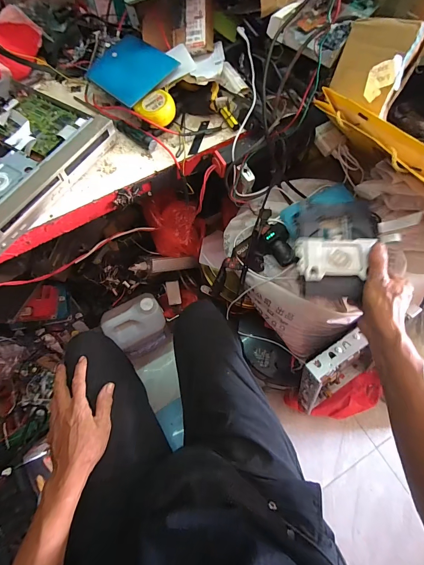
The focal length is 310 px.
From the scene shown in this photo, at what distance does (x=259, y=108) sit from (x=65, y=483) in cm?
69.8

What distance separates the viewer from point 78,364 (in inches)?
21.63

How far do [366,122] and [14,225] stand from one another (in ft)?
1.998

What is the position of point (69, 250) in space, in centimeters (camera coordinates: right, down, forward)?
(-41.1, -9.4, 85.7)

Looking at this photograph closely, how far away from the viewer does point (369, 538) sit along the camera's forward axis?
909 millimetres

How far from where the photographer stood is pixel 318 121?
64.6cm

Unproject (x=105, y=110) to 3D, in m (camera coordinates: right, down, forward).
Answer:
(-0.223, -0.358, 0.605)

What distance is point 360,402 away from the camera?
92.8cm

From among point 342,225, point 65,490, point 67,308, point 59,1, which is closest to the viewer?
point 65,490

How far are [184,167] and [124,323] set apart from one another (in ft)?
1.611

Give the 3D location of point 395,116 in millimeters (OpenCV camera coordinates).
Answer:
(451, -415, 753)

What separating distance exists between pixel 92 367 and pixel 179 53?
620mm

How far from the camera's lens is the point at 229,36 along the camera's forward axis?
62.8cm

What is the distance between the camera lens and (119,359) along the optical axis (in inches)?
22.59

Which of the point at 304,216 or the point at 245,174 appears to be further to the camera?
the point at 245,174

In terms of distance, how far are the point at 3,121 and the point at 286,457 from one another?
77.7 centimetres

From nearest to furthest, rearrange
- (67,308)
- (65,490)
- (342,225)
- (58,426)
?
(65,490), (58,426), (342,225), (67,308)

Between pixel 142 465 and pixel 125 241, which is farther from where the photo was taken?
pixel 125 241

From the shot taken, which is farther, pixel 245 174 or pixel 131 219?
pixel 131 219

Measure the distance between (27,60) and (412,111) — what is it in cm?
89.1

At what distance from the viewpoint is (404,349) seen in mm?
435

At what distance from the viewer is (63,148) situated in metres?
0.506

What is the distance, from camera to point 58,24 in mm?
624
